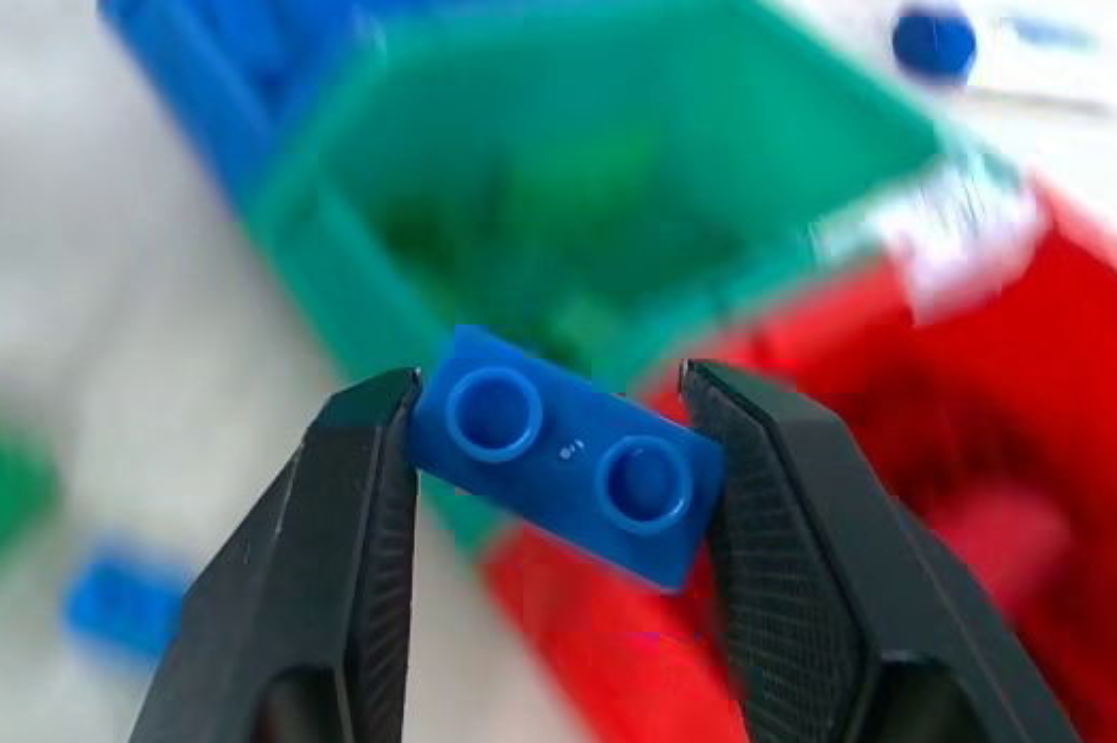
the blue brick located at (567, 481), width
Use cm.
1.5cm
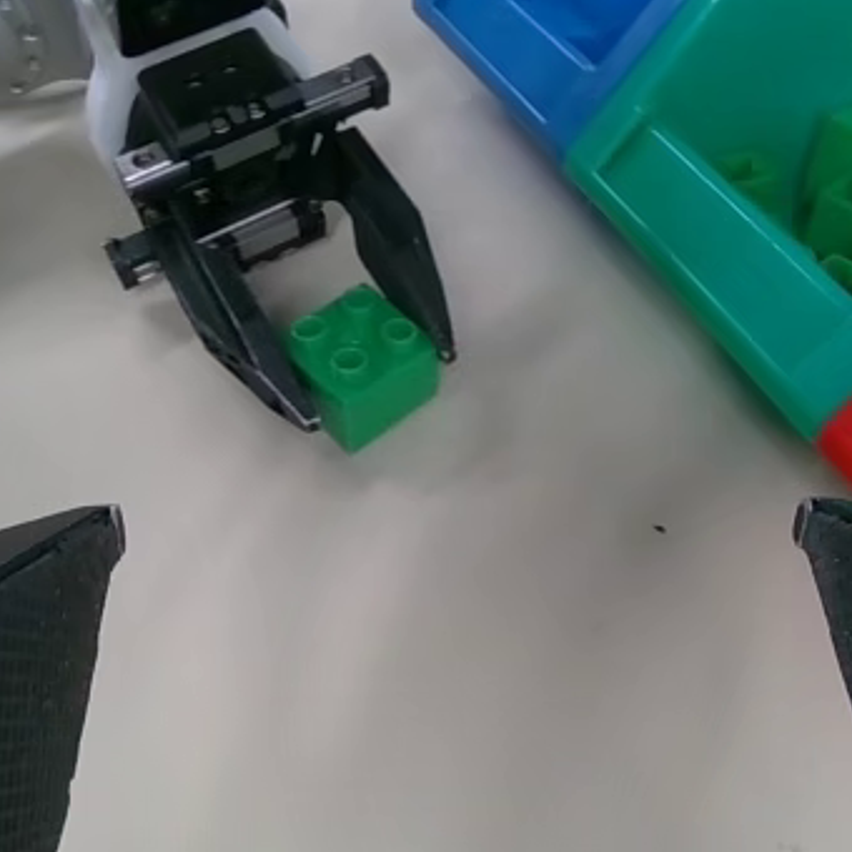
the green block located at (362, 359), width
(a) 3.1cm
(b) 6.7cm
a
